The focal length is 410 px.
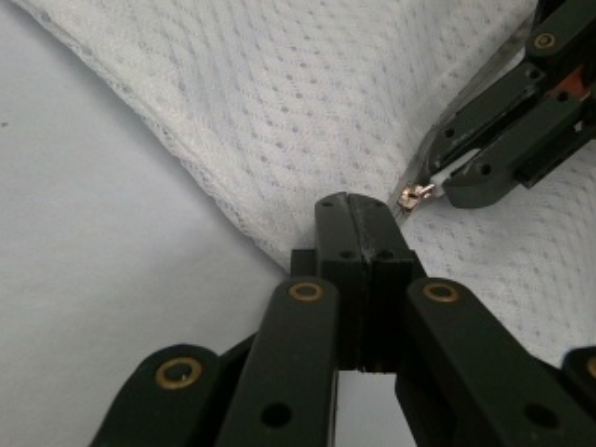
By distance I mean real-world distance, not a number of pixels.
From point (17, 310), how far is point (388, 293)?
2.98 inches

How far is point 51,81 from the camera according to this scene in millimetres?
99

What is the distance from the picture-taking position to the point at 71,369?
3.36 inches

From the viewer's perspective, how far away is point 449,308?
0.06m

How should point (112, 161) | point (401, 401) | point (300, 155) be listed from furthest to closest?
1. point (300, 155)
2. point (112, 161)
3. point (401, 401)

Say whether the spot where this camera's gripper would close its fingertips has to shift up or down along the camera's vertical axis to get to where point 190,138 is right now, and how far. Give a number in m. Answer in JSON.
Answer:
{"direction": "up", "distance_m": 0.024}

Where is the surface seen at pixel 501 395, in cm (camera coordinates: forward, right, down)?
(4.6, 2.4, 2.0)

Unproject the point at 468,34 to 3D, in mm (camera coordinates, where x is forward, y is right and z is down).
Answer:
(153, 65, -73)

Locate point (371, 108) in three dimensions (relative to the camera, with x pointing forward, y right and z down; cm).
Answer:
(13.4, 2.5, -3.8)

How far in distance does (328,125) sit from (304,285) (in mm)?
71

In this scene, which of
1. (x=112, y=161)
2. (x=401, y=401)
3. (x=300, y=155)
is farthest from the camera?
(x=300, y=155)

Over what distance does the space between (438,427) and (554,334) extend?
0.336 ft

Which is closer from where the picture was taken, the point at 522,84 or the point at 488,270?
the point at 522,84

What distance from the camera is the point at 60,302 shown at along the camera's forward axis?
0.288 ft

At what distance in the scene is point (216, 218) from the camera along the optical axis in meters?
0.11

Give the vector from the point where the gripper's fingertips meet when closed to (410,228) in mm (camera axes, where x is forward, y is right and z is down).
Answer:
(15, 23, -1)

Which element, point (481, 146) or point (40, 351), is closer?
point (40, 351)

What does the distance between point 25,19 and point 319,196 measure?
87 millimetres

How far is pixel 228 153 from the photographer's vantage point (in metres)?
0.11

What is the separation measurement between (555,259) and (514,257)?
0.064ft

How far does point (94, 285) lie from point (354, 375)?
6.9 cm

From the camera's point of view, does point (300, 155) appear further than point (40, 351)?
Yes

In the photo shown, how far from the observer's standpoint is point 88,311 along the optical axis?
0.09 meters

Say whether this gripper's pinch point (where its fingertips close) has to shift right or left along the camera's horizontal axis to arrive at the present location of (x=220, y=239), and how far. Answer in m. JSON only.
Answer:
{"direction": "left", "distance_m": 0.032}

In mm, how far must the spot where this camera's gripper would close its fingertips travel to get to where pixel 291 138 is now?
32

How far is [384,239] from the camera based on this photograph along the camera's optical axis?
3.31 inches

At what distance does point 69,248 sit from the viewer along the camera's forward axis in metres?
0.09
